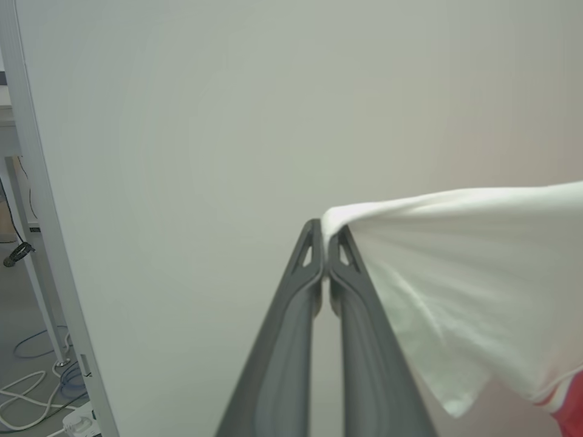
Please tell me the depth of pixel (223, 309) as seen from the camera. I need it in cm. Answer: About 32.0 centimeters
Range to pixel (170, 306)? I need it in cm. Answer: About 33.0 centimeters
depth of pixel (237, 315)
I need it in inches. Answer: About 12.6 inches
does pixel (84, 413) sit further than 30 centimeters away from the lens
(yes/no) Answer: Yes
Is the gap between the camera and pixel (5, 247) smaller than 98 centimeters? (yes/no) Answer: No
